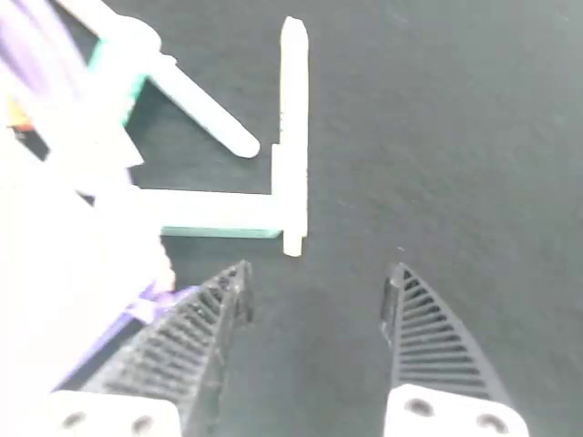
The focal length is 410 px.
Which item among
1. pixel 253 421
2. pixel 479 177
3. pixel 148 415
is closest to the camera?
pixel 148 415

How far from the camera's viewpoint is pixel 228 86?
0.222 m

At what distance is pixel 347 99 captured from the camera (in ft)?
0.781

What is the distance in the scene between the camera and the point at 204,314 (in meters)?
0.109

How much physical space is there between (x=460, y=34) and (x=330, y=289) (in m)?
0.201

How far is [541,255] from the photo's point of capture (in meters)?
0.234

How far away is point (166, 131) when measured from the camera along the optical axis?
205 millimetres

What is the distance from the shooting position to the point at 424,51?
0.266 meters

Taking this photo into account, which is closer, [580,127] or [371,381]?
[371,381]

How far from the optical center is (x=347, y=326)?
0.194m

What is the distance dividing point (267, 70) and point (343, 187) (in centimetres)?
7.9

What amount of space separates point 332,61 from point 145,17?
10.7 centimetres

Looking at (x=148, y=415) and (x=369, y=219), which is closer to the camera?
(x=148, y=415)

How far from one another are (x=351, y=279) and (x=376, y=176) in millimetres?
61

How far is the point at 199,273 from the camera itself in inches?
7.31

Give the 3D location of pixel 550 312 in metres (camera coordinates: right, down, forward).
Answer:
(0.142, 0.053, 0.223)

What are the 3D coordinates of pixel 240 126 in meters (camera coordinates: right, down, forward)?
(-0.023, -0.045, 0.209)

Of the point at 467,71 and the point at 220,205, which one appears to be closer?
the point at 220,205

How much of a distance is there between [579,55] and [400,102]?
164mm

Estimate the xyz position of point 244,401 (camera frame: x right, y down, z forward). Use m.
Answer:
(-0.017, 0.078, 0.173)

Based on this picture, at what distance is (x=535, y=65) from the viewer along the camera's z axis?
0.937 ft

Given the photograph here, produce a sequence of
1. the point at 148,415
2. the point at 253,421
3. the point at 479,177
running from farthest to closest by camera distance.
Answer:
the point at 479,177, the point at 253,421, the point at 148,415

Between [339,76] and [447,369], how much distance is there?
0.191 metres
